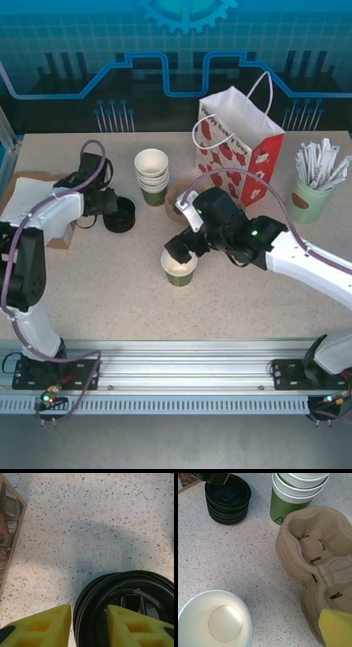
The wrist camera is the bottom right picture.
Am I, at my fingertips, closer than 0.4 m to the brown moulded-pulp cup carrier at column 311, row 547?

yes

